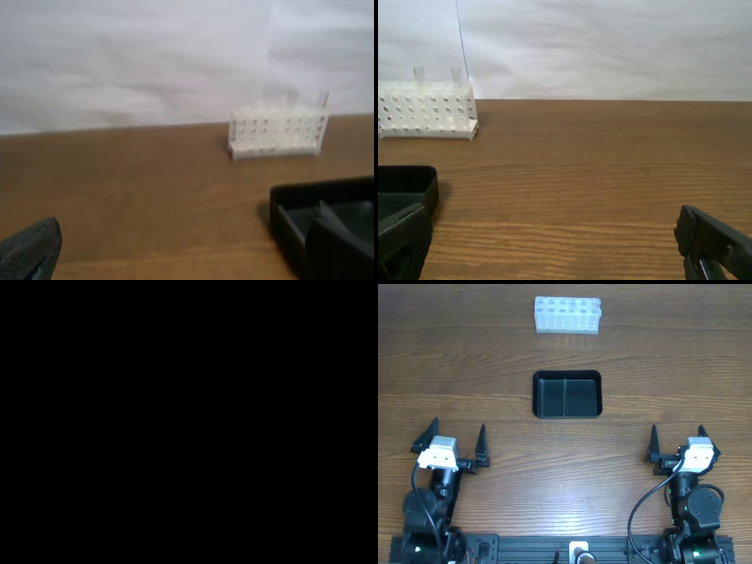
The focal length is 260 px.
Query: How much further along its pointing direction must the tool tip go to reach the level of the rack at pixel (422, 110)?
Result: approx. 35.0 cm
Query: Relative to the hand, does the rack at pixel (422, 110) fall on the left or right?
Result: left
